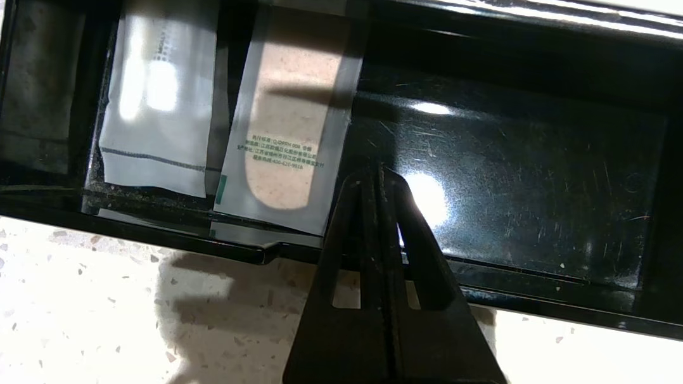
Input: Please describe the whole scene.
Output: A shiny black tray with dividers rests on a pale speckled surface, and bright light reflects from its base. Pale packets lie in the left part of the tray, including one with a beige strip and green printed text, while the right part appears empty. A dark gripper extends from the bottom of the view towards the tray and casts a shadow on the surface.
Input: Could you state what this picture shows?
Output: The picture shows a glossy black compartmented tray containing pale packets, one of which holds a beige strip with rounded corners, with a black gripper in front of it.
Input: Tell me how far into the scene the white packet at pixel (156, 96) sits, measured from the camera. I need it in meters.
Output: 0.134
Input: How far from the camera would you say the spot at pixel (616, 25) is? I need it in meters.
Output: 0.089
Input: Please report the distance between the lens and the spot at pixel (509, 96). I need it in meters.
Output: 0.146
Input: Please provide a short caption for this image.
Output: A black gripper is positioned over a black tray holding small packets.
